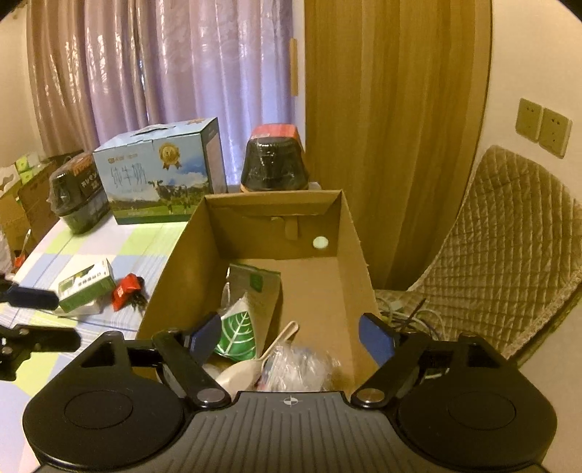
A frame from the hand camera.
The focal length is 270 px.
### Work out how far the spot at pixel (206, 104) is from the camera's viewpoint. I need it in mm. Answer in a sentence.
The distance from the camera to the spot at pixel (206, 104) is 1277 mm.

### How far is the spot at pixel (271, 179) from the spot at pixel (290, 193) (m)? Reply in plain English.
Straight-line distance, the spot at pixel (271, 179) to the spot at pixel (290, 193): 0.083 m.

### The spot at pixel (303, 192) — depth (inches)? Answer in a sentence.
The distance from the camera to the spot at pixel (303, 192) is 15.4 in.

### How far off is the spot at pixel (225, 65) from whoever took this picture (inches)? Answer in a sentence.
In camera coordinates, the spot at pixel (225, 65) has a depth of 44.3 in.

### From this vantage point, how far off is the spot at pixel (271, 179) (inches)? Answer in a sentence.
The camera sees the spot at pixel (271, 179) at a depth of 18.1 in.

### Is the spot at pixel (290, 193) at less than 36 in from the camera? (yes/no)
Yes

